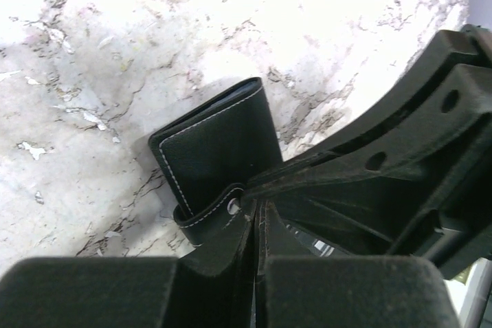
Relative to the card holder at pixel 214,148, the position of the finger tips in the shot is lower.
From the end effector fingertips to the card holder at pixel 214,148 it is 37mm.
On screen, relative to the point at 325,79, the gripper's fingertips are lower.
